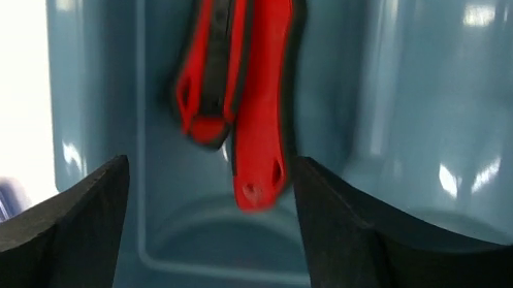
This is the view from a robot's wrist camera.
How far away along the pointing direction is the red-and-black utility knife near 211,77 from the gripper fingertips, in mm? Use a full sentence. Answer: Along where the gripper points, the separation between its tips and the red-and-black utility knife near 211,77 is 66 mm.
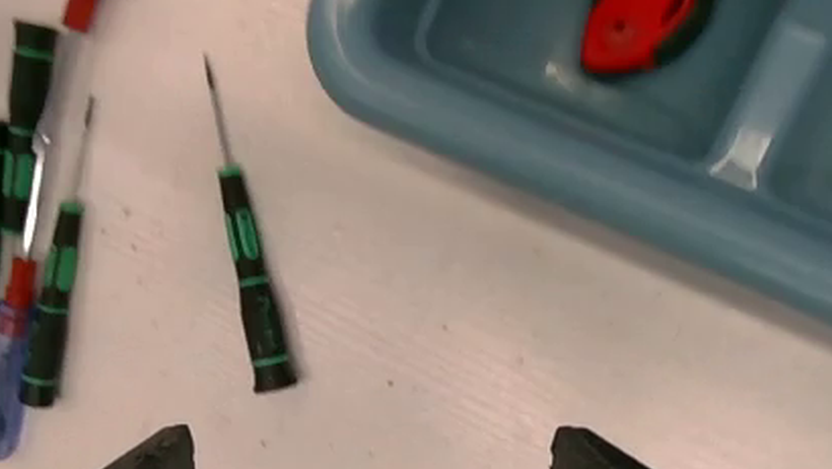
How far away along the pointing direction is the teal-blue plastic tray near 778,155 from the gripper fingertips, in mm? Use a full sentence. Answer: Along where the gripper points, the separation between its tips and the teal-blue plastic tray near 778,155 is 118 mm.
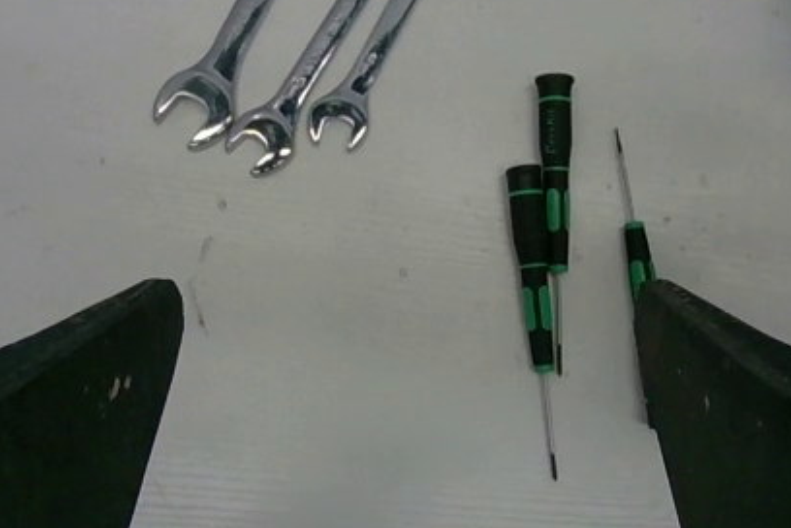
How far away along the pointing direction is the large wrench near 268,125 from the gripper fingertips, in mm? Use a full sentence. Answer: Along where the gripper points, the separation between its tips and the large wrench near 268,125 is 184 mm.
